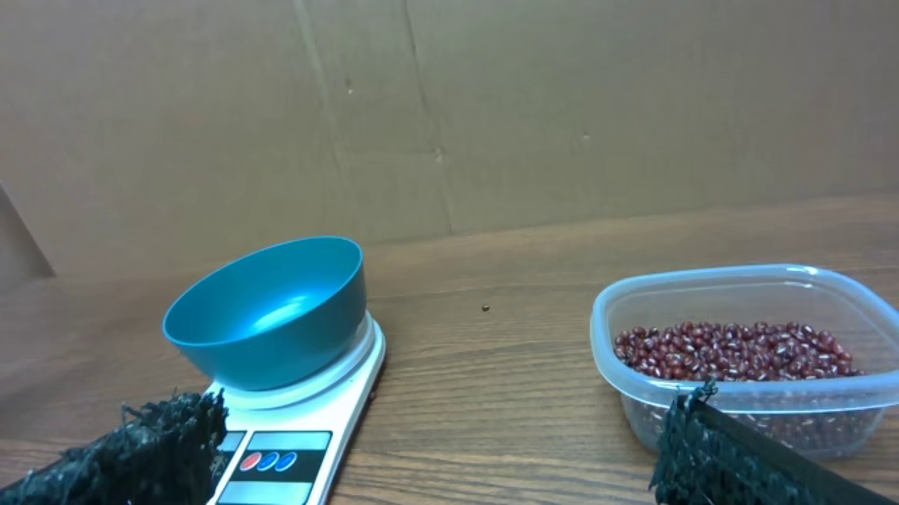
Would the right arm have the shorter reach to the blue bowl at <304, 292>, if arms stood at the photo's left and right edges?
No
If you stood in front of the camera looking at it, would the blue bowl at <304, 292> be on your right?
Yes
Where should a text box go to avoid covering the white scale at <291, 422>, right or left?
Right
